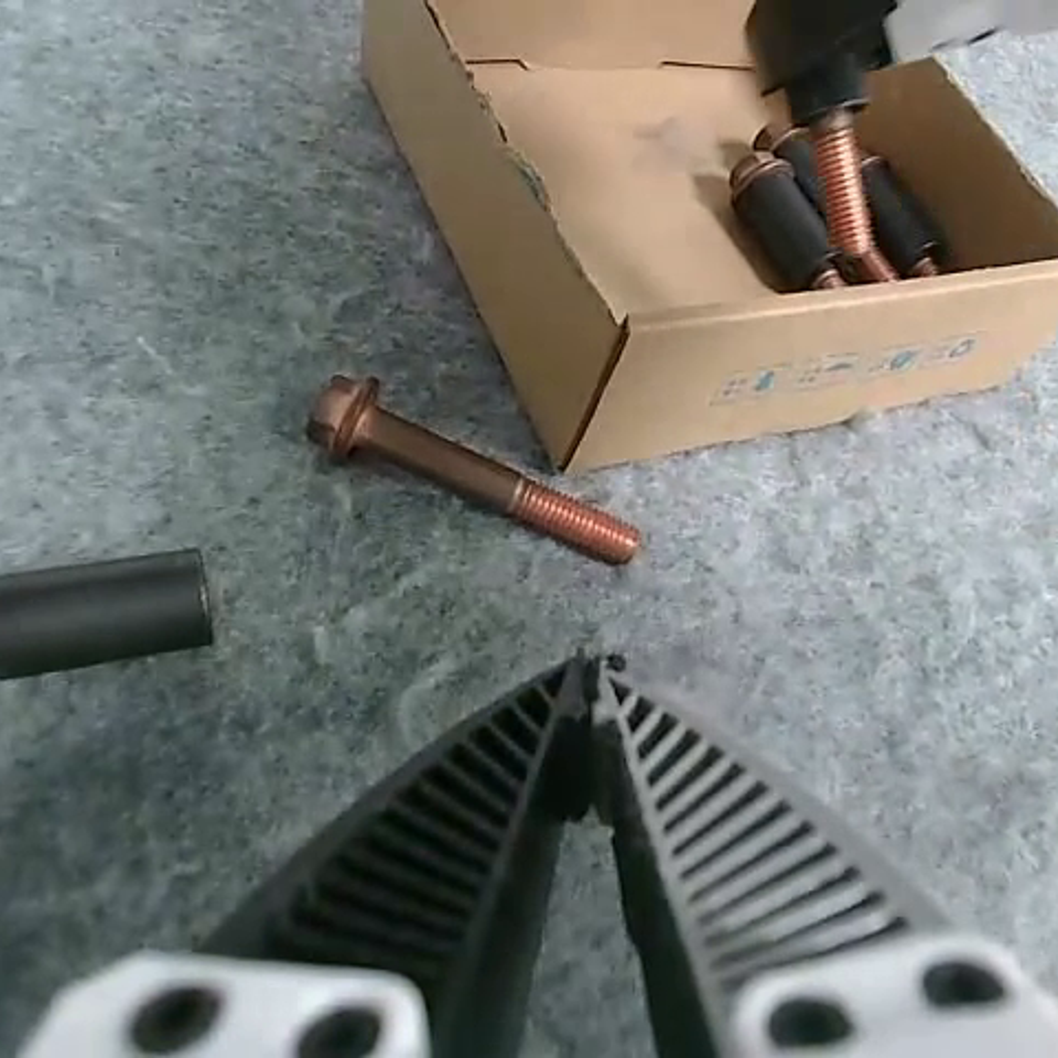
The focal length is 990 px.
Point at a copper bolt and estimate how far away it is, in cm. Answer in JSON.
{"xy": [349, 424], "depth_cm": 20.5}
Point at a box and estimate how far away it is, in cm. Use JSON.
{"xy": [569, 131], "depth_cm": 30.0}
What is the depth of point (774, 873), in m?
0.09
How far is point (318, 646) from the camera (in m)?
0.19
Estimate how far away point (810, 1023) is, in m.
0.07
